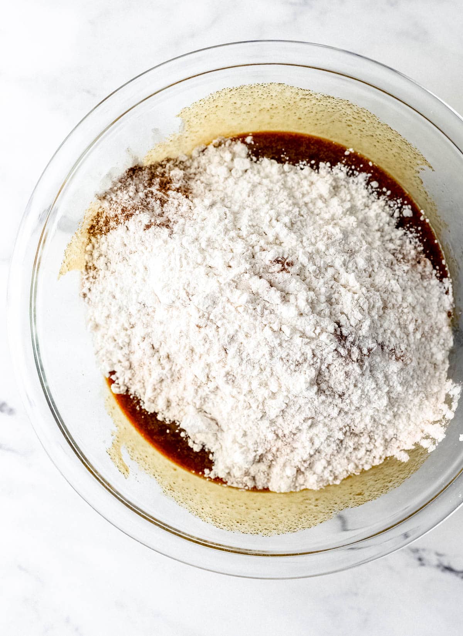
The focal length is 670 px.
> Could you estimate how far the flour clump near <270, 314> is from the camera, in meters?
0.306 meters
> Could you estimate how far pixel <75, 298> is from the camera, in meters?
0.350 meters
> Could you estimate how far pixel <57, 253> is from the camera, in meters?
0.351 meters
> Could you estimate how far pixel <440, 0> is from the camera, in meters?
0.373 meters
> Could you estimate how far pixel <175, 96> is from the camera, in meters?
0.350 meters
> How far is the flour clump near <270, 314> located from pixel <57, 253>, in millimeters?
122 millimeters
